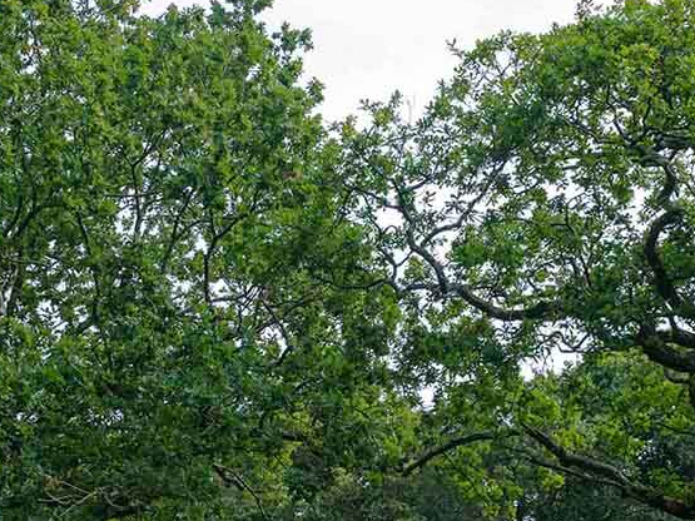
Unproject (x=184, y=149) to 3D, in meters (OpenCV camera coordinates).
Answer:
(-1.34, -0.91, 9.63)

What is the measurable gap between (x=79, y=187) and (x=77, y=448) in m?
2.10

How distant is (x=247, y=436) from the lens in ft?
28.3

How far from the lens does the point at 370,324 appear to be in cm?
979

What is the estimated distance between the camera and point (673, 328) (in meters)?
9.54

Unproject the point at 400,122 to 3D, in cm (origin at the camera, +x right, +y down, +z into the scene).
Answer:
(46, -121, 1019)

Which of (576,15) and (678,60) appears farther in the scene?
(576,15)

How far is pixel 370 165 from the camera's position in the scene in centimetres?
1009

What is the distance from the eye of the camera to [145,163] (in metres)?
9.96

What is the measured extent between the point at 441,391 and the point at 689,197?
2648 millimetres

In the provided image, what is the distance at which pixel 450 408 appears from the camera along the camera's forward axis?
9.99 m

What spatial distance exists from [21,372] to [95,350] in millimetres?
1047

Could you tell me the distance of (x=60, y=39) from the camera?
34.3 ft

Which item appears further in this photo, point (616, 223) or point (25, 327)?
point (616, 223)

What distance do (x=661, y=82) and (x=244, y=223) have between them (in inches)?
140

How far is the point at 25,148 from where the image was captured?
9.53 m

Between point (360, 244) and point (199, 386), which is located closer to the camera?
point (199, 386)

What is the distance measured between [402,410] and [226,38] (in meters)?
3.91

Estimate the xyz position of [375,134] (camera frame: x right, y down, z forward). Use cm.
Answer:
(24, -109, 1014)

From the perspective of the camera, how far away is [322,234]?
9.75 metres

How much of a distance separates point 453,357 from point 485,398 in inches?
22.9
